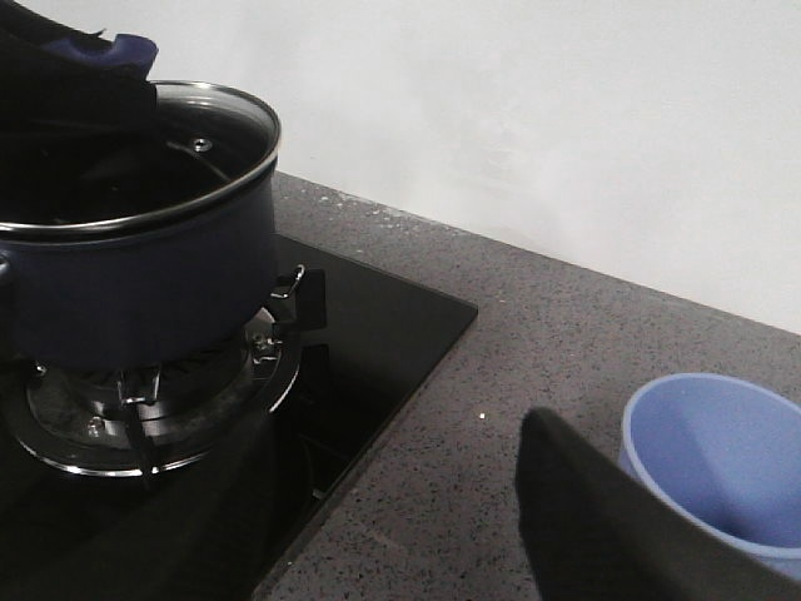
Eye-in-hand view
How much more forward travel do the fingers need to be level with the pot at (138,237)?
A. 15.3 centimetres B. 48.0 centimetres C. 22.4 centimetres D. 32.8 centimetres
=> A
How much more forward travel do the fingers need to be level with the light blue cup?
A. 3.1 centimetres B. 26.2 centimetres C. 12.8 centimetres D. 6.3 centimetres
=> C
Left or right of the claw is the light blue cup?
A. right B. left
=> A
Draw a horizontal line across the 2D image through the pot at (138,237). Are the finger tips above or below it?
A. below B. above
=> A
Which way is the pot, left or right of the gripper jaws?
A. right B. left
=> B
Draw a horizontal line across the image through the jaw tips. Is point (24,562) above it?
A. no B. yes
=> A
